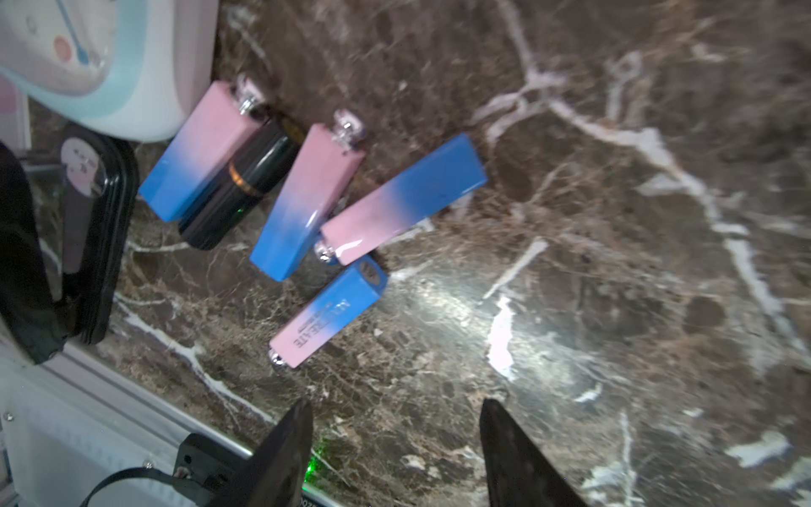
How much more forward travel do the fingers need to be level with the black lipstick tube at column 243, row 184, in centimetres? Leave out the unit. 6.1
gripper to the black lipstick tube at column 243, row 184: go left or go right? left
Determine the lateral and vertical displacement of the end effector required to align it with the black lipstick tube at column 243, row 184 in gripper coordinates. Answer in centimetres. left: 6.7; up: 5.7
